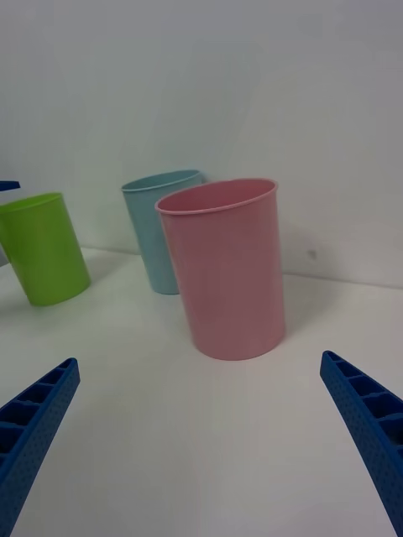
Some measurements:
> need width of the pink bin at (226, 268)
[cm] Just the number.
13.4
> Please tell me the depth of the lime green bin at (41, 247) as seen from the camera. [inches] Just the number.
26.7
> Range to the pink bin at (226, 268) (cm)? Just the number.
38.7
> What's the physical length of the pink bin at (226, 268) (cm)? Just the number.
26.5
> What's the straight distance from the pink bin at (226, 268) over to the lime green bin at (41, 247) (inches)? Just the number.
18.1
